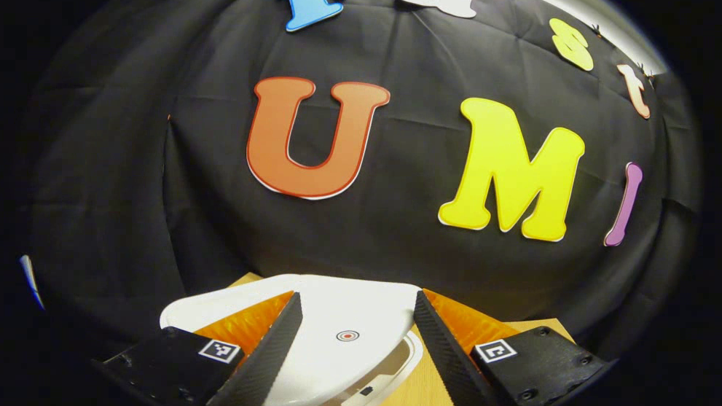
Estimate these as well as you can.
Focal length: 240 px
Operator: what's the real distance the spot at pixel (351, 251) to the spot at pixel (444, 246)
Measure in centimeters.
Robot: 19.7 centimeters
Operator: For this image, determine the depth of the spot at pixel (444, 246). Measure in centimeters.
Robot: 45.6 centimeters
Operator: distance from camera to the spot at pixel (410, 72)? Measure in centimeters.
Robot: 40.2 centimeters
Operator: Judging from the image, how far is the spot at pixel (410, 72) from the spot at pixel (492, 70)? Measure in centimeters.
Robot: 19.3 centimeters
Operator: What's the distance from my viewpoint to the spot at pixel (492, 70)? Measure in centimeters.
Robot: 37.3 centimeters
